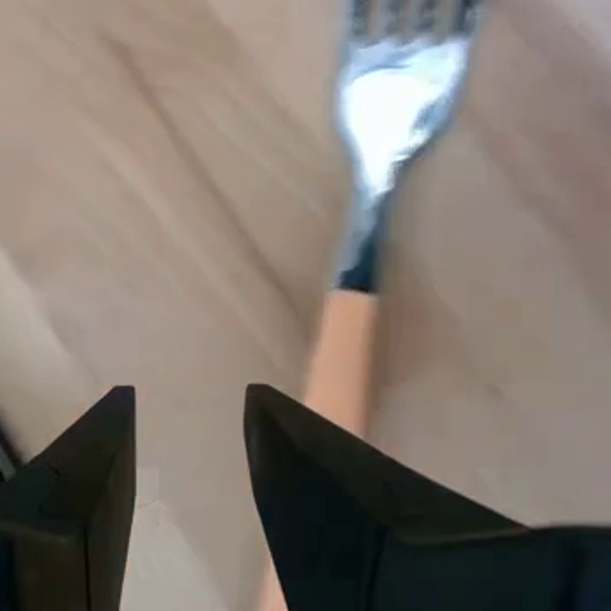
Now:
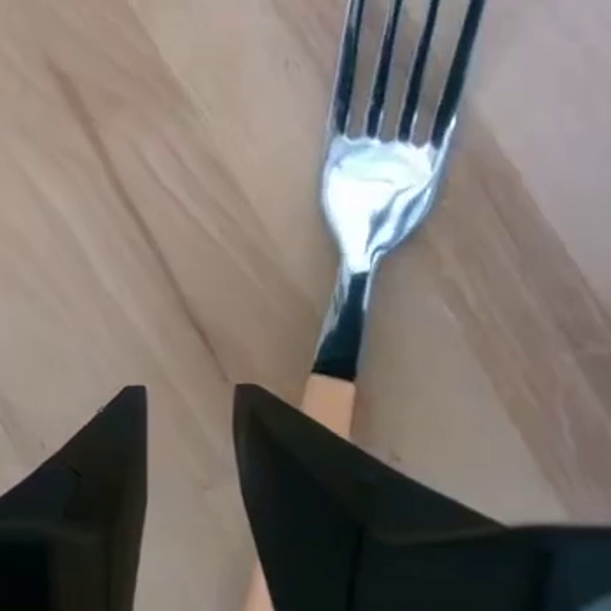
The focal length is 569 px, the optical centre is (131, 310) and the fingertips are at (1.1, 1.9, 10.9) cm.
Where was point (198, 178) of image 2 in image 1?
[261, 126]
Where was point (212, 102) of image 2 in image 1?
[267, 44]
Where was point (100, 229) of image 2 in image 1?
[168, 191]
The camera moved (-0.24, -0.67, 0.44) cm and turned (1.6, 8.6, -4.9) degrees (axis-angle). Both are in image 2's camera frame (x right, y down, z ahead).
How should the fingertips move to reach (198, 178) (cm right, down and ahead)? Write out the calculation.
Same point in image 1: (261, 126)
Lens distortion: small
Without the rotation = (261, 126) rotated by (-1.6, -8.6, 4.9) degrees = (187, 155)
Shift in y = 155 - 178 = -23 px
Pixels from centre = 155 - 310 = -155 px
Depth = (focal length * move down - pixels from centre * move ahead) / shift = (569 * (-0.67) - (-155) * 0.44) / (-23) = (-381.23 - (-68.2)) / (-23) = -313.03 / (-23) = 13.6 cm
Right of the camera = (x - centre x) * depth / focal length = (198 - 131) * 13.6 / 569 = 1.6 cm
Down from the camera = (y - centre y) * depth / focal length = (178 - 310) * 13.6 / 569 = -3.2 cm
Offset = (right, down, depth) - fingertips = (1.6, -3.2, 13.6) - (1.1, 1.9, 10.9) = (0.5, -5.1, 2.7) cm
If I closed now, would that point be between the fingertips? no
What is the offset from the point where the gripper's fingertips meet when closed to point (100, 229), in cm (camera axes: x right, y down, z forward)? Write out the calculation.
Same point in image 1: (168, 191)
Lens distortion: small
Without the rotation = (168, 191) rotated by (-1.6, -8.6, 4.9) degrees = (92, 207)
Shift in y = 207 - 229 = -22 px
Pixels from centre = 207 - 310 = -103 px
Depth = (focal length * move down - pixels from centre * move ahead) / shift = (569 * (-0.67) - (-103) * 0.44) / (-22) = (-381.23 - (-45.32)) / (-22) = -335.91 / (-22) = 15.3 cm
Right of the camera = (x - centre x) * depth / focal length = (100 - 131) * 15.3 / 569 = -0.8 cm
Down from the camera = (y - centre y) * depth / focal length = (229 - 310) * 15.3 / 569 = -2.2 cm
Offset = (right, down, depth) - fingertips = (-0.8, -2.2, 15.3) - (1.1, 1.9, 10.9) = (-1.9, -4.1, 4.4) cm
If I closed now, would that point be between the fingertips? no
